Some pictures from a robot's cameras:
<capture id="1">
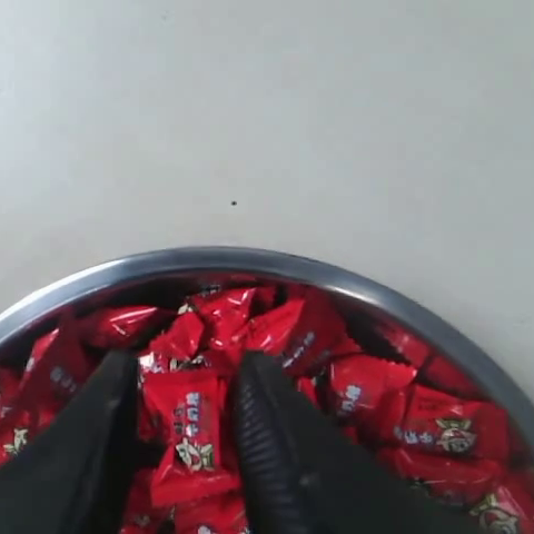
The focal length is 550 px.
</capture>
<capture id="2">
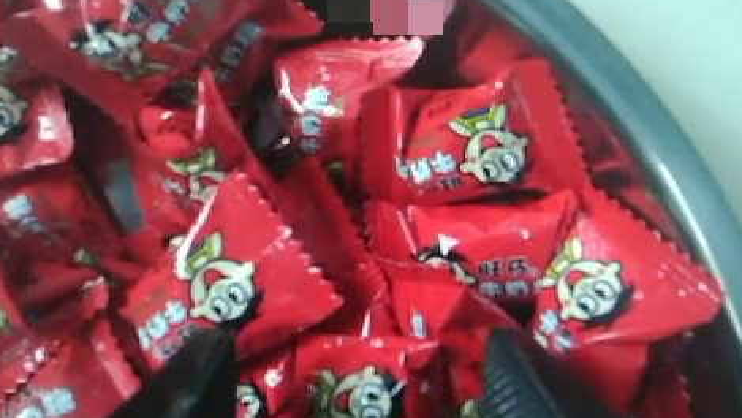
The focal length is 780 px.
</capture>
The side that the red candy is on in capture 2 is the right.
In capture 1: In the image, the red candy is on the right.
